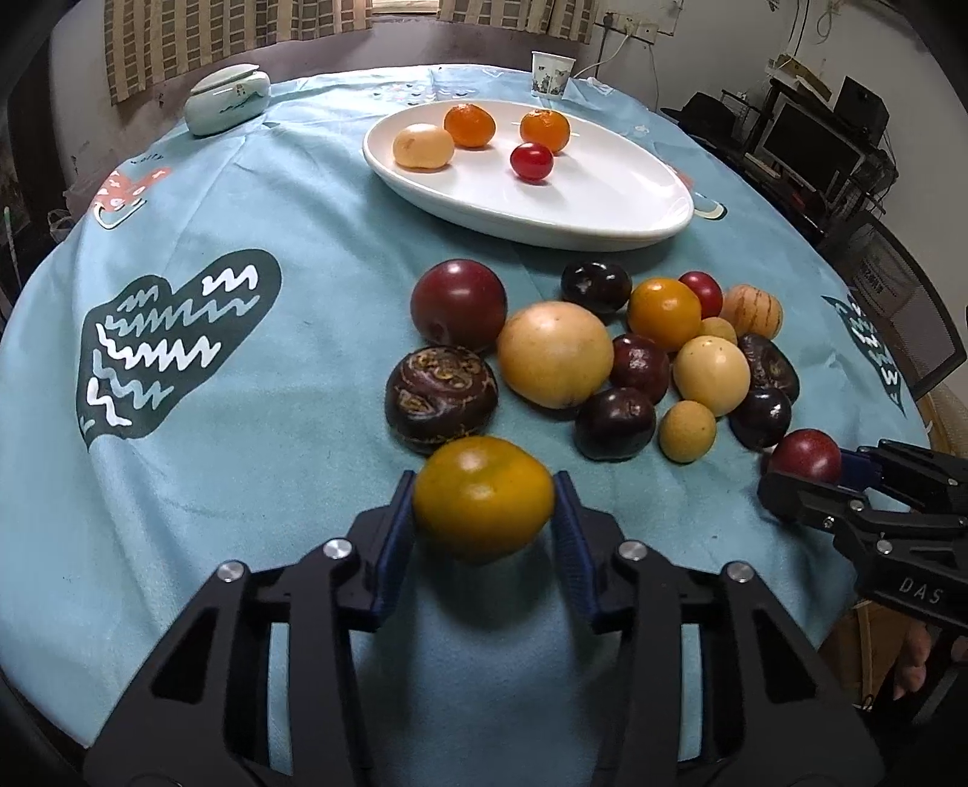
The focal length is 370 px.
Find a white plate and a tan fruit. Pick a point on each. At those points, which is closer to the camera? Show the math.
White plate: at (606, 195), depth ≈ 25.8 cm
Tan fruit: at (556, 353), depth ≈ 13.0 cm
Depths: 13.0 < 25.8
Answer: tan fruit
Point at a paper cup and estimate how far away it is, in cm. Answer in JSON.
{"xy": [549, 69], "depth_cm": 42.3}
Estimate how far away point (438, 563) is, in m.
0.109
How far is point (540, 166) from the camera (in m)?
0.235
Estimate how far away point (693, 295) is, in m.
0.162
